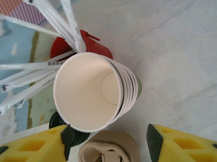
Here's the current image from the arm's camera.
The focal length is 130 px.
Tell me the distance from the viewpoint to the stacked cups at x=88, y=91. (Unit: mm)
Its depth is about 211 mm.
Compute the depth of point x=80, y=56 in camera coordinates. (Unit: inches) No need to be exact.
I'd say 6 in.
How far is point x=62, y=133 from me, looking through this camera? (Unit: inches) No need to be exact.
Around 3 in.
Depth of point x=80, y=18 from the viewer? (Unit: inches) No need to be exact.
Approximately 15 in.
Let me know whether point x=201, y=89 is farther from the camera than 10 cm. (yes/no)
Yes.
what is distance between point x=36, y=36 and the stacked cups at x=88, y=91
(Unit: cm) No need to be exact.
Just about 15 cm.
